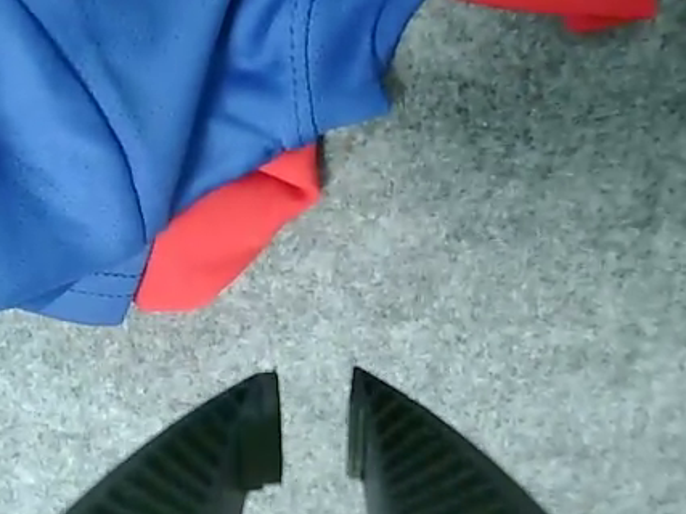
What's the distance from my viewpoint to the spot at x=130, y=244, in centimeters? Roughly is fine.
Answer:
17 cm
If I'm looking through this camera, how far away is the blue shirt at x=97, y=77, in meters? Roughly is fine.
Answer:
0.15 m
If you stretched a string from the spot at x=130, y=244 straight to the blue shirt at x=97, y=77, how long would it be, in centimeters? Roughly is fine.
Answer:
4 cm
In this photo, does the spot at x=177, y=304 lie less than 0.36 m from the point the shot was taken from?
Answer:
yep
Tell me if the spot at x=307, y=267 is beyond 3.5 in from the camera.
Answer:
yep
